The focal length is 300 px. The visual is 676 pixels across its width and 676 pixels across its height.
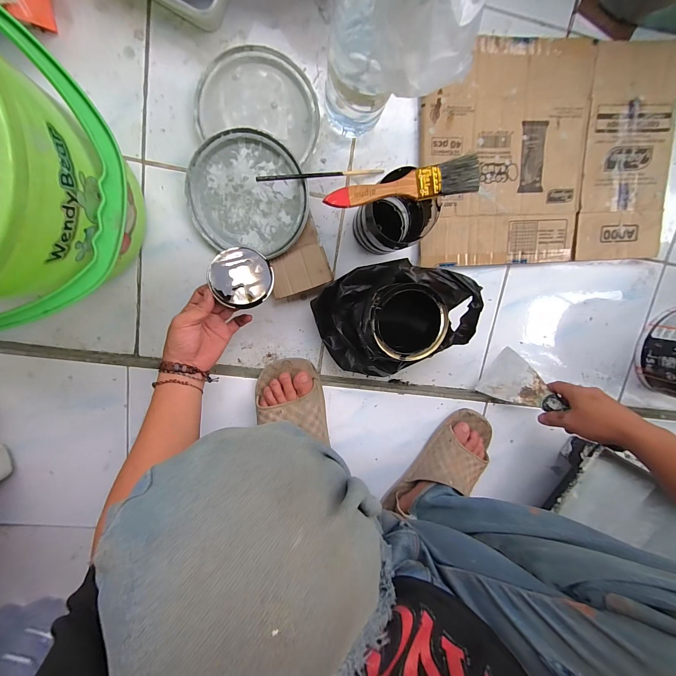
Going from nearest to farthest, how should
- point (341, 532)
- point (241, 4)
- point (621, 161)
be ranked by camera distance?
point (341, 532)
point (241, 4)
point (621, 161)

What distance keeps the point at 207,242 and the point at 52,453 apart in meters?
0.43

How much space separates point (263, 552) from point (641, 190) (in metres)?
0.76

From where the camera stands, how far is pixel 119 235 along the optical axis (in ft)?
1.13

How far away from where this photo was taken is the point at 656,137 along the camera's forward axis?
1.626 ft

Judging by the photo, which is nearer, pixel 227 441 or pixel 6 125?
pixel 227 441

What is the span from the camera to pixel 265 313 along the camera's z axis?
49.7cm

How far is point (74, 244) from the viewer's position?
1.040 ft

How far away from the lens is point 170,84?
43.3cm

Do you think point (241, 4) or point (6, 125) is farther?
point (241, 4)

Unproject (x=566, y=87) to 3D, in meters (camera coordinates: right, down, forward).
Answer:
(0.362, -0.397, 0.475)

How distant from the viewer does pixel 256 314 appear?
1.620 ft

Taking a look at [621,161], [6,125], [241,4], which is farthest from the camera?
[621,161]

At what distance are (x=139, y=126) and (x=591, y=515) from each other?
3.367 ft

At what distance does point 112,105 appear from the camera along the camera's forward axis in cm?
42.9

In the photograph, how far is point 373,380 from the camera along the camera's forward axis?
539 millimetres

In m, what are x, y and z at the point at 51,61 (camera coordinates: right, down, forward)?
(-0.266, -0.257, 0.278)

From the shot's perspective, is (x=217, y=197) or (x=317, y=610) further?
(x=217, y=197)

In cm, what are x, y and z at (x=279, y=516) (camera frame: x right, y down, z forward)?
(-2.4, 7.2, 12.1)

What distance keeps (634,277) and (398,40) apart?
61.2cm

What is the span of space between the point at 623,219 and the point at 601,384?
306 millimetres

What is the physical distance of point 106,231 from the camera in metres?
0.34

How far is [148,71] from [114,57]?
0.05 m
